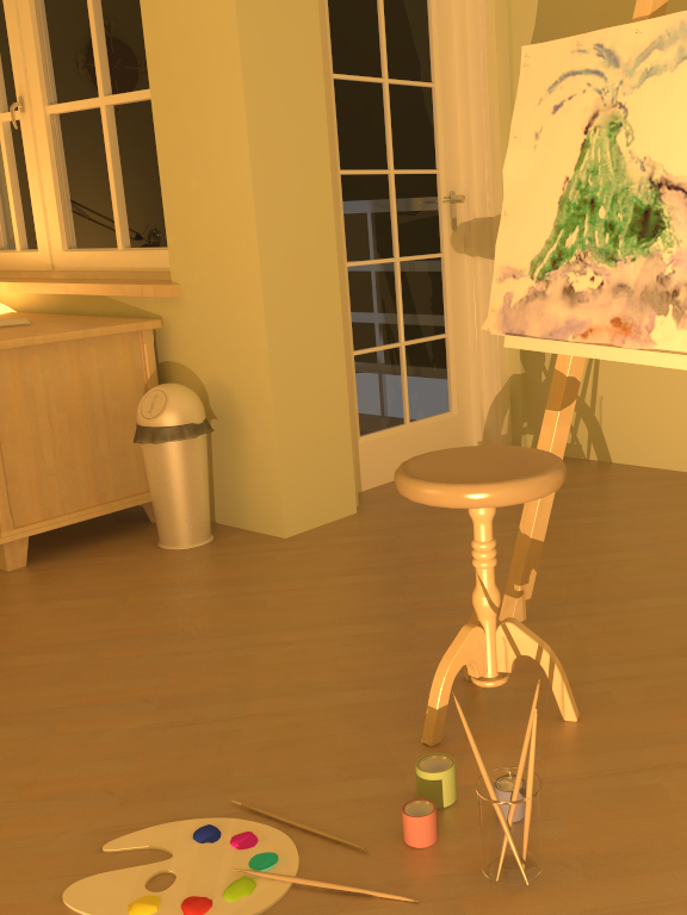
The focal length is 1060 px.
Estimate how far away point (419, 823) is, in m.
1.787
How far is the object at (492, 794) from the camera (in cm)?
171.4
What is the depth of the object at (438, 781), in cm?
193.5
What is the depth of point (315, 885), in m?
1.695
